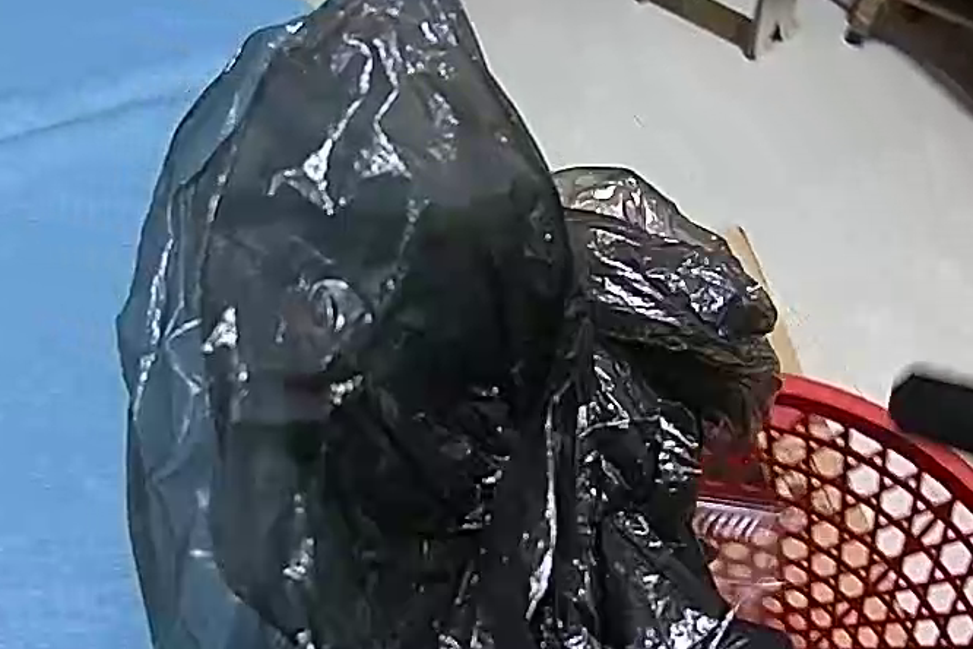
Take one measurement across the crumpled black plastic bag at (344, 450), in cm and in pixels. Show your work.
Real size ≈ 5.8 cm
Endpoints: (128, 420), (699, 501)
Apparent size = √((699 - 128)² + (501 - 420)²) = 577 px
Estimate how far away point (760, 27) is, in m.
1.578
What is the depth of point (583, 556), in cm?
8.2
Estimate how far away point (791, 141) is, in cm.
146.2
